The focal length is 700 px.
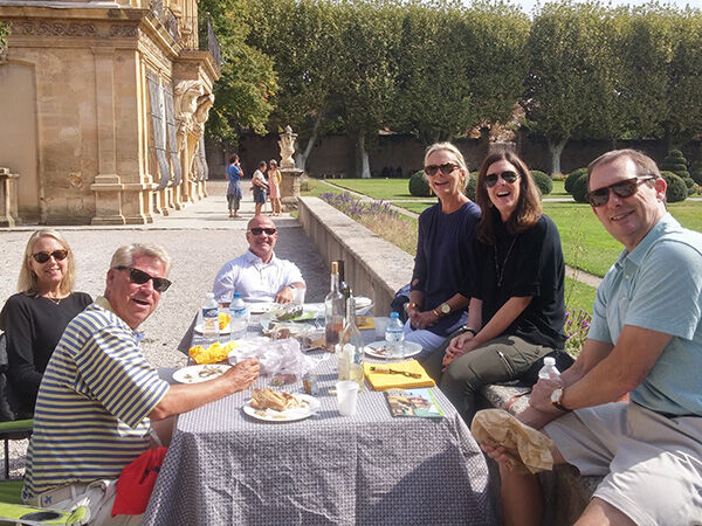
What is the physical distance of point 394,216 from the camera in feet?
47.6

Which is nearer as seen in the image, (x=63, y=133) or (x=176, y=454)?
(x=176, y=454)

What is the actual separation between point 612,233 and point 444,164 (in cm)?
202

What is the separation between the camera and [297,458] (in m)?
2.59

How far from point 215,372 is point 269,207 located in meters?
21.5

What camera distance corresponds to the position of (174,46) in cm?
2098

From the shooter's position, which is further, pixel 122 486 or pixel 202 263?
pixel 202 263

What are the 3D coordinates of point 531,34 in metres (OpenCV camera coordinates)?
(12.52, -15.84, 48.12)

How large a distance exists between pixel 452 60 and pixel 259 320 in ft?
148

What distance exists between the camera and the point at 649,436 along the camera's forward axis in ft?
7.86

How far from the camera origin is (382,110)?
45156 mm

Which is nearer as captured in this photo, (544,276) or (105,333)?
(105,333)

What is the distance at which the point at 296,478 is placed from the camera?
102 inches

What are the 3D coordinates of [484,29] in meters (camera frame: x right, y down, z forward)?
(9.03, -15.73, 46.84)

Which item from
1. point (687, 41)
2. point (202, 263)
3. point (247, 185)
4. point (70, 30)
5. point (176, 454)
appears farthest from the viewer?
point (687, 41)

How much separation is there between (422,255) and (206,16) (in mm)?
29895

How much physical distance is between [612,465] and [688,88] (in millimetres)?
52150

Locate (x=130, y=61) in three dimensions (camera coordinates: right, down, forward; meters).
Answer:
(-5.21, -4.77, 16.42)

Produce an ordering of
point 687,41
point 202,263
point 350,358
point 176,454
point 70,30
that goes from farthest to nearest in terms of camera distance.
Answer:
1. point 687,41
2. point 70,30
3. point 202,263
4. point 350,358
5. point 176,454

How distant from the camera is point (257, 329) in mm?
4191

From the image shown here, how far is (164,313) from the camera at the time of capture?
832cm

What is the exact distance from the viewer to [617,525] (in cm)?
216

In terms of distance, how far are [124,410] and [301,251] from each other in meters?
10.7
